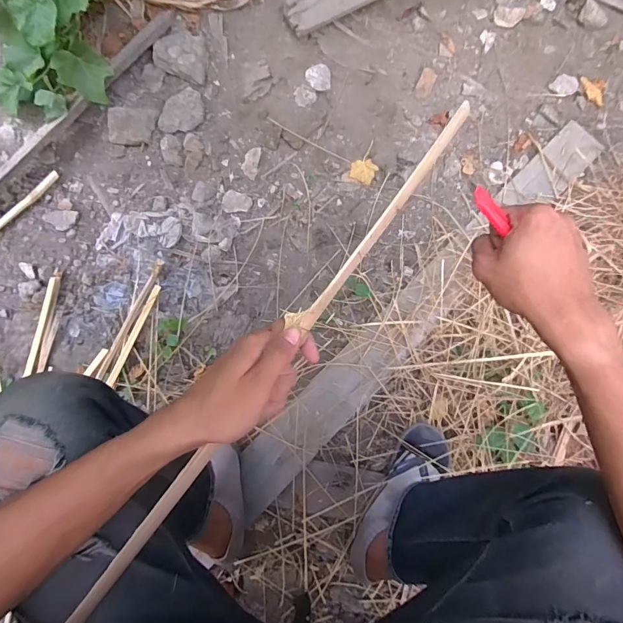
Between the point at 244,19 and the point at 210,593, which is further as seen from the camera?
the point at 244,19

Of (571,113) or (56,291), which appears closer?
(56,291)

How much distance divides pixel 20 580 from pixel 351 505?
57.6 centimetres

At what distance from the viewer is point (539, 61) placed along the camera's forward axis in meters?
0.973

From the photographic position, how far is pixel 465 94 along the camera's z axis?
95.5cm

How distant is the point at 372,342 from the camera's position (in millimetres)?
841

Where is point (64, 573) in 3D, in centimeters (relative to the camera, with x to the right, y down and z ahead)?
(-21.4, 22.7, 34.3)

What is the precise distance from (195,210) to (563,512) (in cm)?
84.8

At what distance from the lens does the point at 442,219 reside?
91.1 cm

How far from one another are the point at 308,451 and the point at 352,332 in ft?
0.858

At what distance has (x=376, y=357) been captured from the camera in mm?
833

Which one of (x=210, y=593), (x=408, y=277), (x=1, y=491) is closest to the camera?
(x=1, y=491)

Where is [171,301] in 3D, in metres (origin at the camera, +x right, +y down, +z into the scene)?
(-0.309, -0.022, 0.870)

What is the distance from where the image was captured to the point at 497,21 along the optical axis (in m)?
0.971

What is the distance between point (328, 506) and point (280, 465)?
0.118m

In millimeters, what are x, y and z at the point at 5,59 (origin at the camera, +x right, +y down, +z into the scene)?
(-681, -563, 874)

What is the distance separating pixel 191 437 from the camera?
302 millimetres

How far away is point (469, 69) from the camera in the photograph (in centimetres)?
96.4

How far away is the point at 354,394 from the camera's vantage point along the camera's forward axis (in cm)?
81.7

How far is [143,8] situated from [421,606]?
124.9cm

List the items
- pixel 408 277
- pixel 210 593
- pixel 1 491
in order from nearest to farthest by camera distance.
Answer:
pixel 1 491, pixel 210 593, pixel 408 277

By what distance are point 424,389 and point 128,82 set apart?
98.1cm

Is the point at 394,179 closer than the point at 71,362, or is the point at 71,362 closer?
the point at 71,362
